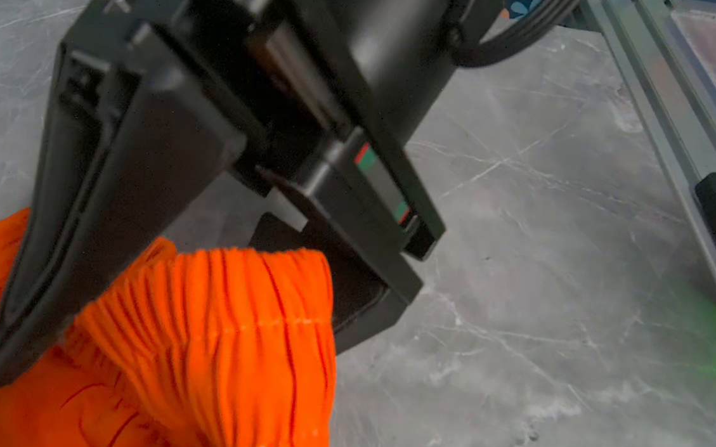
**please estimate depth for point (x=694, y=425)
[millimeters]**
approximately 200 millimeters

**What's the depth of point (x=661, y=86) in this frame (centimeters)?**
approximately 35.3 centimeters

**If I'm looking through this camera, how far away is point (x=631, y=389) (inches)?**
approximately 8.0 inches

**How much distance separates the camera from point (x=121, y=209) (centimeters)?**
approximately 7.2 centimeters

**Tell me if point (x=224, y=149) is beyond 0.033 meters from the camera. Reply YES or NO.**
YES

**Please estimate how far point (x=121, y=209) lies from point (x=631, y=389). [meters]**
approximately 0.220 meters

